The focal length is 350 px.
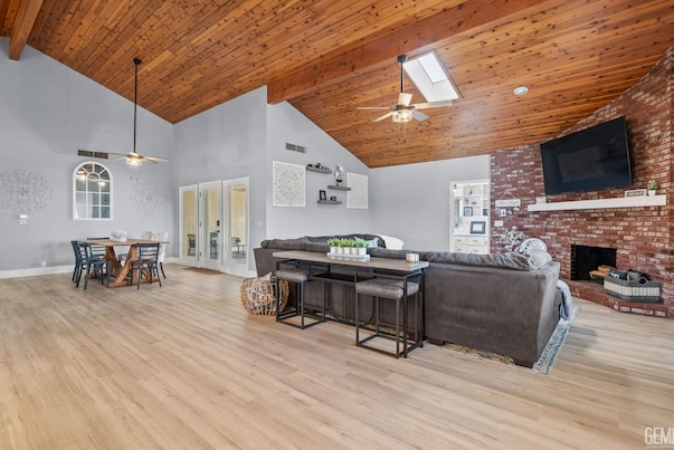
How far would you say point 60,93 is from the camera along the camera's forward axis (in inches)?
285

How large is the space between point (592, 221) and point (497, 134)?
7.36ft

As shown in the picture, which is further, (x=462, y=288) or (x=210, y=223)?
(x=210, y=223)

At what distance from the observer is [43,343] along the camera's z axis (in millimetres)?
3292

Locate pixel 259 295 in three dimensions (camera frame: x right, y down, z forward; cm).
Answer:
(-94, 86, 423)

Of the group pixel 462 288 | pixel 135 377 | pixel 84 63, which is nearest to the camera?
pixel 135 377

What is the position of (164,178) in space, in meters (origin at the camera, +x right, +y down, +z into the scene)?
(-4.50, -1.23, 8.98)

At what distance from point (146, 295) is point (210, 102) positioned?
445 centimetres

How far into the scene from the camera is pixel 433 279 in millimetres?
3257

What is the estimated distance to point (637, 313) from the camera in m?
4.44

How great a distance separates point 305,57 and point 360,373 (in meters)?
4.90

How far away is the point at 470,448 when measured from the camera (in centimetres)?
186

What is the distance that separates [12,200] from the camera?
6737 mm

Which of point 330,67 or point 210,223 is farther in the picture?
point 210,223

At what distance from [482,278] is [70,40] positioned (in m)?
8.01

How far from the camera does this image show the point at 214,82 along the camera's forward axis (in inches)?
266

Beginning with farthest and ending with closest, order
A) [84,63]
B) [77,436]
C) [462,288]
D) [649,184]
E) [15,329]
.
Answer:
1. [84,63]
2. [649,184]
3. [15,329]
4. [462,288]
5. [77,436]

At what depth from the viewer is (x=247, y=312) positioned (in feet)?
14.3

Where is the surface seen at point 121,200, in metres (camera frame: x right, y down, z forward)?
(-5.14, -0.59, 8.17)

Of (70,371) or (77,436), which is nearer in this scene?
(77,436)

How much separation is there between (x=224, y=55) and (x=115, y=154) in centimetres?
410

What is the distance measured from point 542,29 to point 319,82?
3206mm

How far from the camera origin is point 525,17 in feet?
13.7
